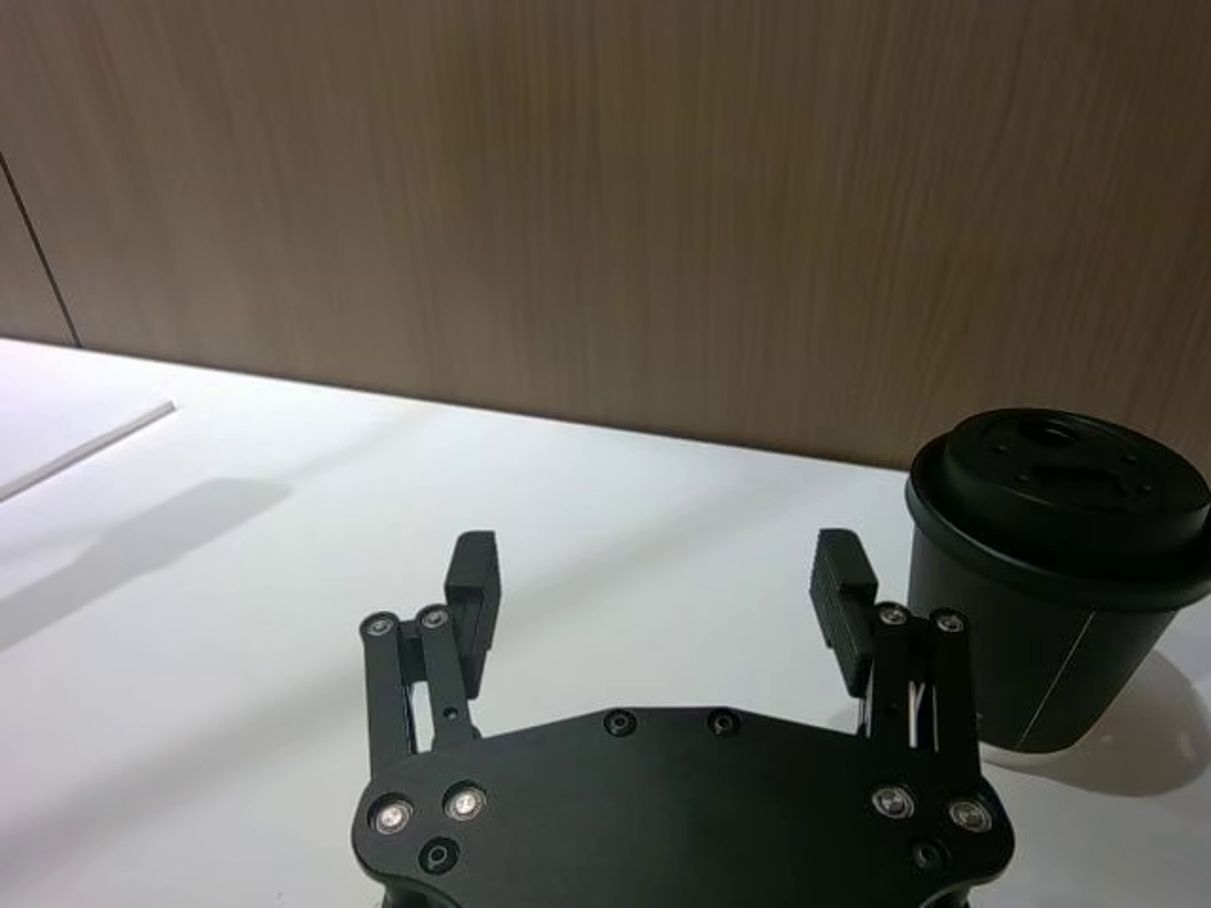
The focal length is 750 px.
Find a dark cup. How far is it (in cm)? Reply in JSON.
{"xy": [1062, 534], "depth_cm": 19.9}
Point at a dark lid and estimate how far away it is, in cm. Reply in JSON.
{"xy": [1049, 492], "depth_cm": 20.6}
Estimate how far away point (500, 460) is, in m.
0.435
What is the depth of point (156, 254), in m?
0.514
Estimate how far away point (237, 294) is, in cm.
50.7
